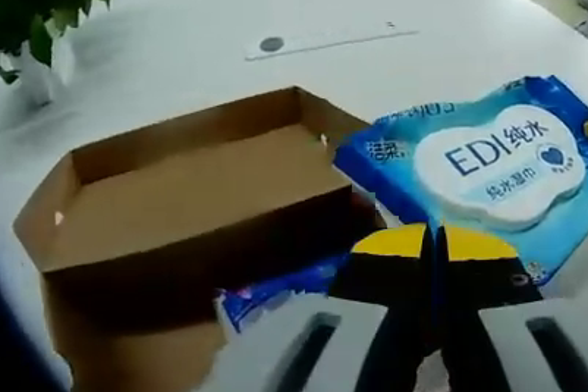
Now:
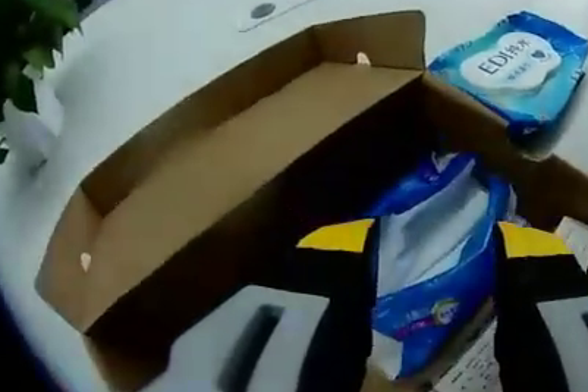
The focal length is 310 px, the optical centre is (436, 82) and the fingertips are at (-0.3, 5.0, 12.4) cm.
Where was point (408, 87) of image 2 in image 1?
[338, 191]
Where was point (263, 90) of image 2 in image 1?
[242, 132]
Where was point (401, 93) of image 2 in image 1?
[332, 195]
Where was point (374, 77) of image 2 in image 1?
[323, 166]
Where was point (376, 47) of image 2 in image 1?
[332, 137]
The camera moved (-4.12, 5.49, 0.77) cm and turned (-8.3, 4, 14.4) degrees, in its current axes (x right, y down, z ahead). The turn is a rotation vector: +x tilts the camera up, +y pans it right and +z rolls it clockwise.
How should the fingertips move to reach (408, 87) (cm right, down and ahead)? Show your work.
Match in image 1: (338, 191)
Lens distortion: too large to triangulate
Depth ~ 18.2 cm
Right of the camera = (x - centre x) * depth / focal length = (408 - 436) * 18.2 / 310 = -1.6 cm
Down from the camera = (y - centre y) * depth / focal length = (87 - 82) * 18.2 / 310 = 0.3 cm
Offset = (right, down, depth) - fingertips = (-1.6, 0.3, 18.2) - (-0.3, 5.0, 12.4) = (-1.3, -4.7, 5.8) cm
Between the fingers? no
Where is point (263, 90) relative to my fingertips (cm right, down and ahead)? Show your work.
Match in image 1: (242, 132)
Lens distortion: too large to triangulate
Depth ~ 25.1 cm
Right of the camera ~ -15.9 cm
Down from the camera ~ 0.7 cm
Offset = (right, down, depth) - fingertips = (-15.9, 0.7, 25.1) - (-0.3, 5.0, 12.4) = (-15.6, -4.3, 12.7) cm
Between the fingers? no
